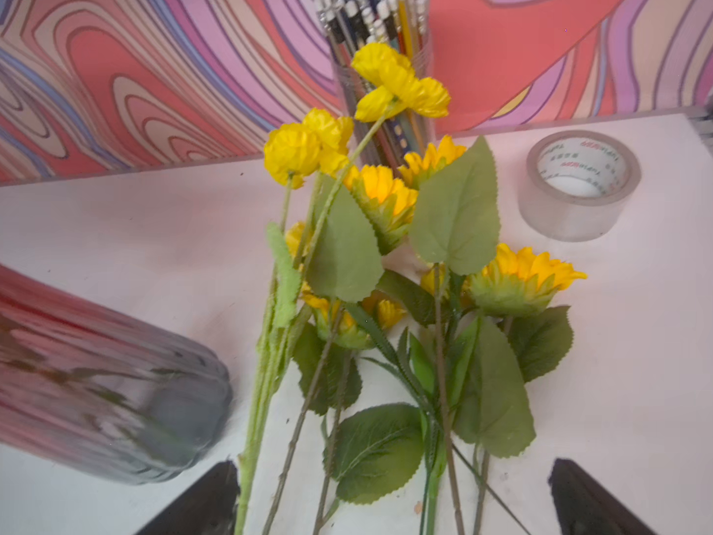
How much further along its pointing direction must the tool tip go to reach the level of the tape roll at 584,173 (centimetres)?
It's 31 cm.
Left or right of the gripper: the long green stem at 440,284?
Pretty sure it's right.
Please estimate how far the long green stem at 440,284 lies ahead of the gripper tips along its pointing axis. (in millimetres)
Approximately 171 mm.
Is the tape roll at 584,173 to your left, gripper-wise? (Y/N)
N
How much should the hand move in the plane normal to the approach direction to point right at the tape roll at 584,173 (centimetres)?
Go 20 cm right and 3 cm up.
